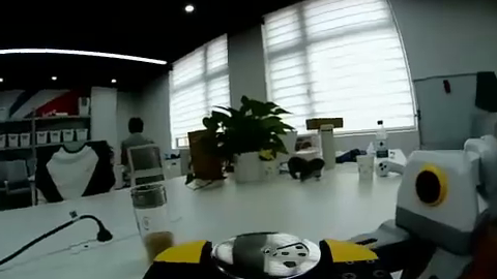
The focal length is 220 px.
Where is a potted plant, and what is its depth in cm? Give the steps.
Location: (247, 130)
Endpoints: (215, 151), (287, 124)
Size in the image = √((287 − 215)² + (151 − 124)²) = 77 px
Actual size ≈ 32.8 cm
Depth = focal length × actual size ÷ size in the image = 220 × 32.8 ÷ 77 = 93.7 cm
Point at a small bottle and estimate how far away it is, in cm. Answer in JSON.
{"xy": [381, 135], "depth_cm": 97.8}
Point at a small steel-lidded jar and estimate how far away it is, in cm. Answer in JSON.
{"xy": [266, 268], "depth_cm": 8.0}
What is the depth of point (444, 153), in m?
0.108
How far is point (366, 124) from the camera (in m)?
2.124
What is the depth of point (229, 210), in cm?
54.9
